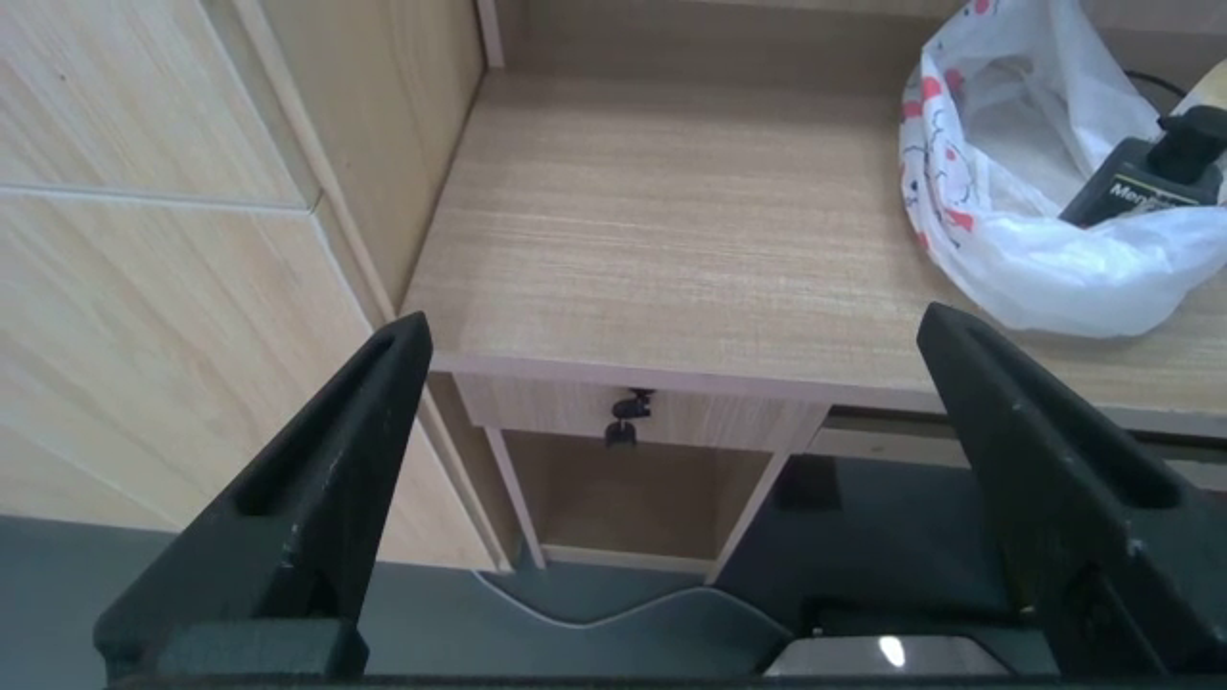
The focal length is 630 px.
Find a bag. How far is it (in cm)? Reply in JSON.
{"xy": [1036, 173], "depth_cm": 52.9}
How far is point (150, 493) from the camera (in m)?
0.796
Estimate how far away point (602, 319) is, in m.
0.436
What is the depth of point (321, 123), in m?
0.318
